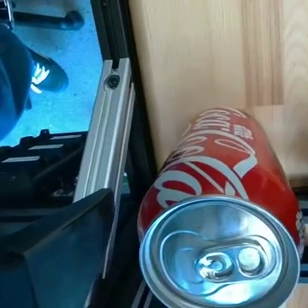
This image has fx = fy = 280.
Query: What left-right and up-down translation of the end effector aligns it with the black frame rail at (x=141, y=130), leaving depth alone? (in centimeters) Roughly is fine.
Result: left: 5 and up: 0
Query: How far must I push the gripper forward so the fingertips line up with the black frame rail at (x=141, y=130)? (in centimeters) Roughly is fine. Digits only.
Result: 9
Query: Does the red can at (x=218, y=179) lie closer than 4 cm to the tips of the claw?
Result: yep
